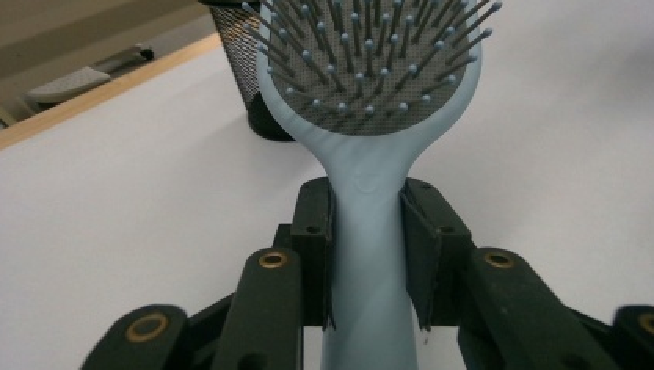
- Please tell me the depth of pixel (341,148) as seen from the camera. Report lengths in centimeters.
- It's about 9.0 centimeters away.
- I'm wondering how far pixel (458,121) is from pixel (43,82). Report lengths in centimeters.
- The distance is about 137.8 centimeters.
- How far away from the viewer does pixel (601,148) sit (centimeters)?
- It's 19.9 centimeters away.
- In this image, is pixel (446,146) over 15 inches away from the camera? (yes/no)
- no
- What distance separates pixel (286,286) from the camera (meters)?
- Close to 0.061 meters.
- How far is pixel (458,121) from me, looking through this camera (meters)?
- 0.235 meters.
